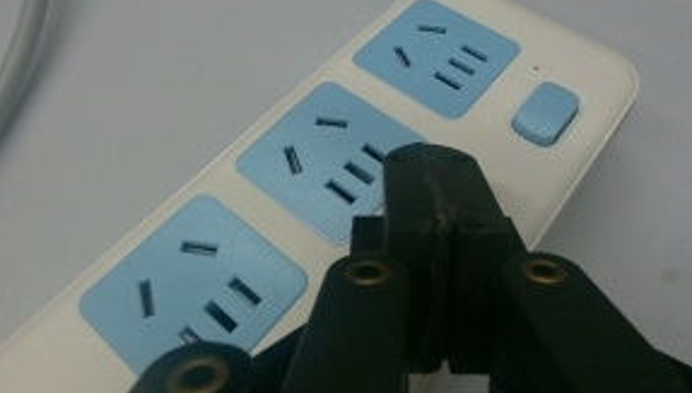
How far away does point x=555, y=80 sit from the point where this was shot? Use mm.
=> 130
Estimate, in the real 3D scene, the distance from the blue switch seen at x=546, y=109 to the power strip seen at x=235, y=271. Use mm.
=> 81
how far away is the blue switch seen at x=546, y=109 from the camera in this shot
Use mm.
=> 124
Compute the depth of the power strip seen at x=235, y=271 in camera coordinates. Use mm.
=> 110
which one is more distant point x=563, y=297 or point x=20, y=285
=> point x=20, y=285
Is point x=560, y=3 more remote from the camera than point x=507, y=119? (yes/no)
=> Yes
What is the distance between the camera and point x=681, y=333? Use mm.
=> 126
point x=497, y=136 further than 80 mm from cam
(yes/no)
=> Yes
